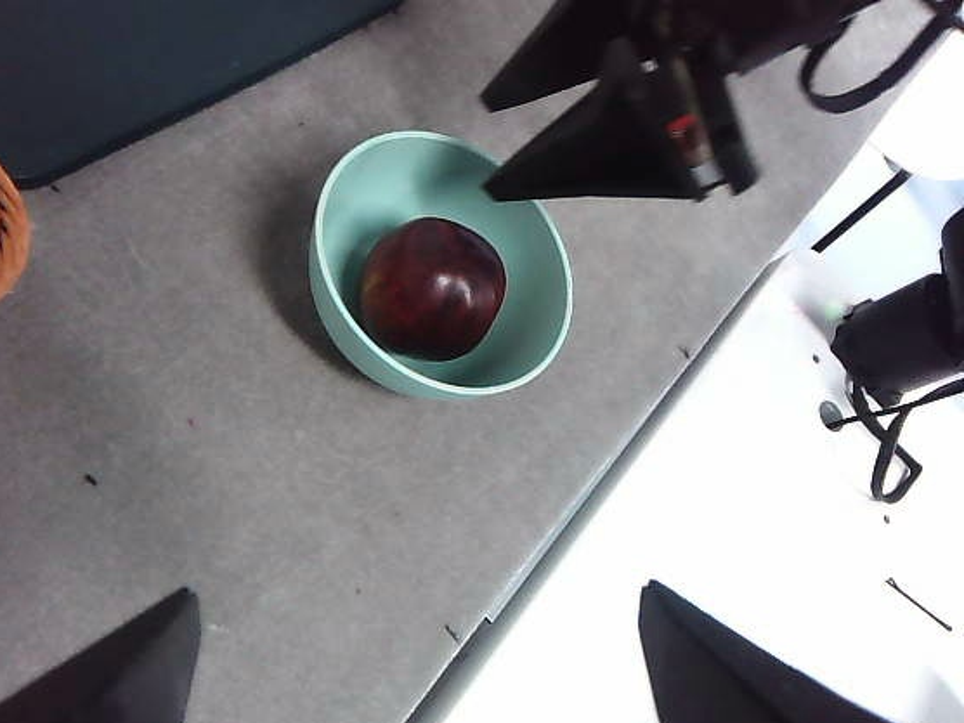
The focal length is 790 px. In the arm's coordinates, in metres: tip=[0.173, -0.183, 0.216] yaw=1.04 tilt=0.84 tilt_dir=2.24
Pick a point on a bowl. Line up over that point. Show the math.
Bowl: at (411, 174)
Going straight down, the gripper lands at: (226, 694)
Gap right in the image ≈ 0.055 m
Gap up in the image ≈ 0.222 m
Image right, in the arm's axes = (cos(yaw), sin(yaw)) = (cos(1.04), sin(1.04)) = (0.506, 0.862)
Image up, in the arm's axes = (-sin(yaw), cos(yaw)) = (-0.862, 0.506)
Move = gap right * image right + gap up * image up = 0.055 * (0.506, 0.862) + 0.222 * (-0.862, 0.506) = (-0.164, 0.160) m
Goal = tip + move = (0.173, -0.183) + (-0.164, 0.160) = (0.009, -0.023) m
Length of the move = sqrt((-0.164)^2 + 0.160^2) = 0.229 m
Lined up to begin with (within 0.02 m)? 0.229 >= 0.02, so no
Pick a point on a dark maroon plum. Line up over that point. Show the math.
Dark maroon plum: at (434, 278)
Going straight down, the gripper lands at: (226, 694)
Gap right in the image ≈ 0.057 m
Gap up in the image ≈ 0.154 m
Image right, in the arm's axes = (cos(yaw), sin(yaw)) = (cos(1.04), sin(1.04)) = (0.506, 0.862)
Image up, in the arm's axes = (-sin(yaw), cos(yaw)) = (-0.862, 0.506)
Move = gap right * image right + gap up * image up = 0.057 * (0.506, 0.862) + 0.154 * (-0.862, 0.506) = (-0.104, 0.127) m
Goal = tip + move = (0.173, -0.183) + (-0.104, 0.127) = (0.069, -0.056) m
Length of the move = sqrt((-0.104)^2 + 0.127^2) = 0.164 m
Lined up to begin with (within 0.02 m)? 0.164 >= 0.02, so no
